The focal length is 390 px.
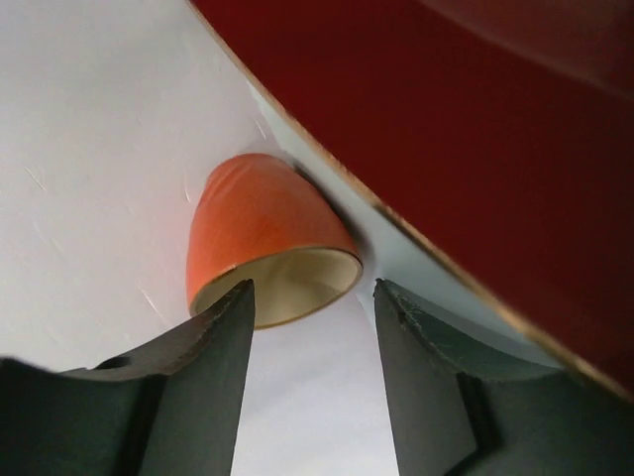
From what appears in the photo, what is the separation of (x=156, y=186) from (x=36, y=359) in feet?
0.299

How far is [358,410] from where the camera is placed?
0.230 m

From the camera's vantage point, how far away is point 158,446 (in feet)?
0.203

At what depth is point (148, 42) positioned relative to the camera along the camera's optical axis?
150mm

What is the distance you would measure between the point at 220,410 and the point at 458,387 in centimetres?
5.8

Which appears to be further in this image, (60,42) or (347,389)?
(347,389)

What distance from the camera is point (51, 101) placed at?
5.60 inches

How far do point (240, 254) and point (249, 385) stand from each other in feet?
0.353

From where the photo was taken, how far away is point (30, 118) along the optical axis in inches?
5.55

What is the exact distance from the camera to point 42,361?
166 mm

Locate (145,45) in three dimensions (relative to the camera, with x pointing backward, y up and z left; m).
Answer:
(-0.149, 0.076, 0.068)

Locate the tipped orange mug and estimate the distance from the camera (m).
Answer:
(263, 223), 0.129 m

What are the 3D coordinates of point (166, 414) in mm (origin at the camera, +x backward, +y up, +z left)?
(-61, -27, 24)

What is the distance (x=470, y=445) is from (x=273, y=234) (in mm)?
84

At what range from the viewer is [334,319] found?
20.8 cm

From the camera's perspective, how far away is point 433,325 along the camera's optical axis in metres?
0.096

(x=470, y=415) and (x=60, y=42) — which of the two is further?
(x=60, y=42)

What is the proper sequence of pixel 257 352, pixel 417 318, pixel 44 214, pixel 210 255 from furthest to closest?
pixel 257 352 > pixel 44 214 > pixel 210 255 > pixel 417 318
